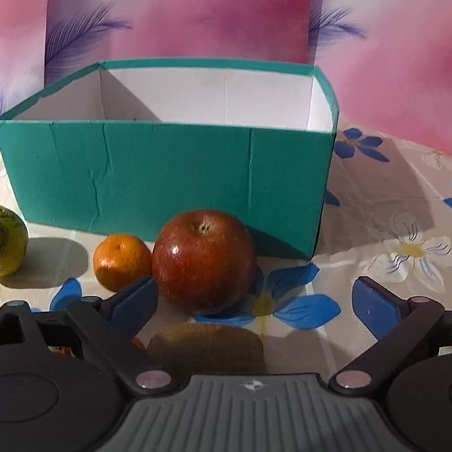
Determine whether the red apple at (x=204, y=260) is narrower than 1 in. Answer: no
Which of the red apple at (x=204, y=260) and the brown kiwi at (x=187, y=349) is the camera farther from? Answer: the red apple
